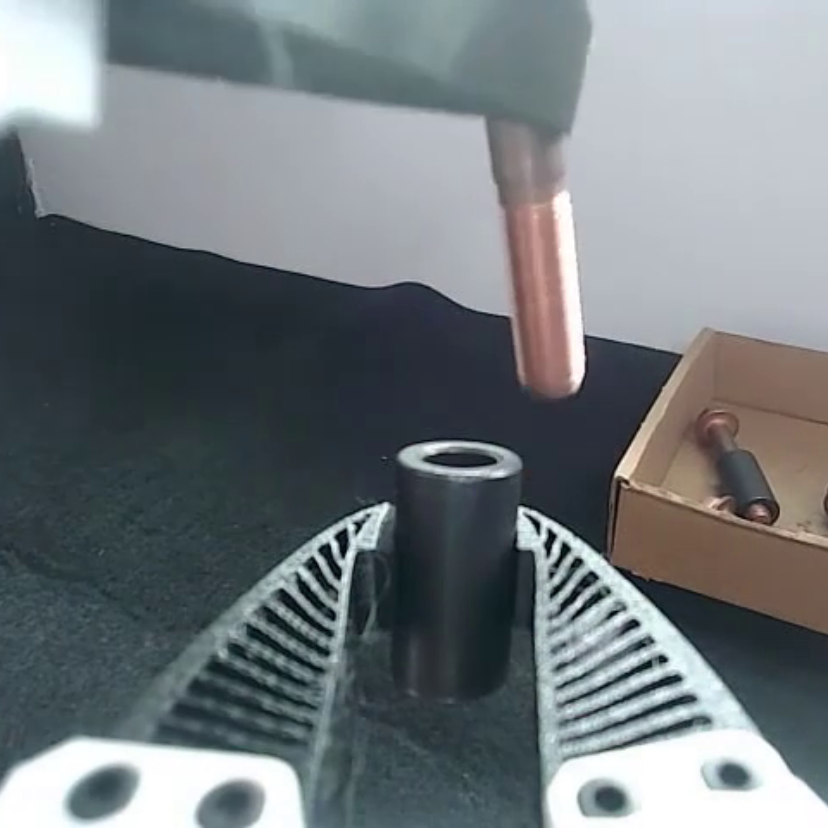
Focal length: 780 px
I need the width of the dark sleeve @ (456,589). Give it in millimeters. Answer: 19 mm
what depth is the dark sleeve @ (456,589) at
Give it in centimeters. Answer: 11.8 cm
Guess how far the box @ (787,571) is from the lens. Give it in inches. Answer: 10.4 in
